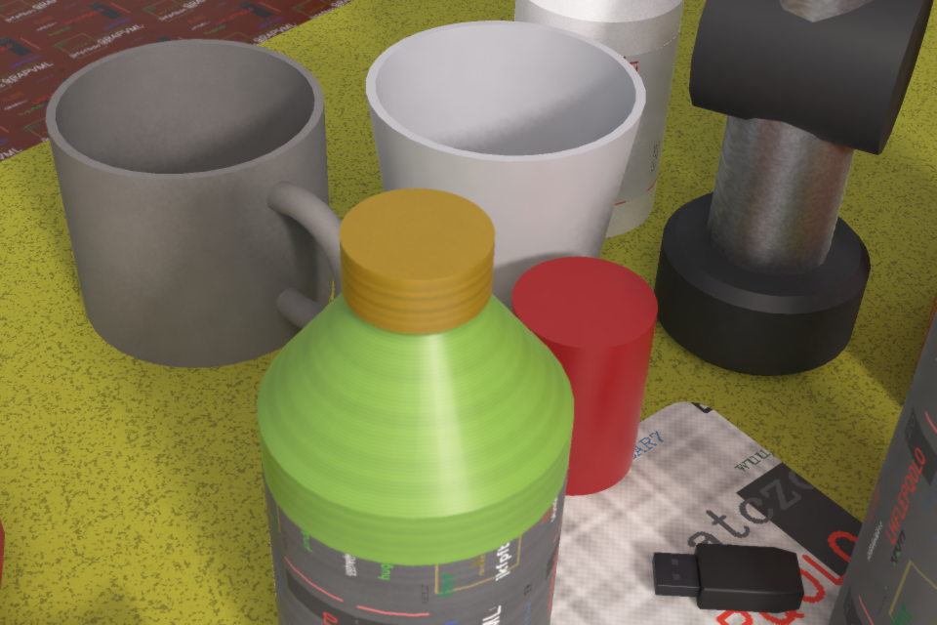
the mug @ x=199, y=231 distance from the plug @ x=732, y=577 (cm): 19.0
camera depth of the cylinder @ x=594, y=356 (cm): 34.9
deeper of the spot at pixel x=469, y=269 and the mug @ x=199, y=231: mug @ x=199, y=231
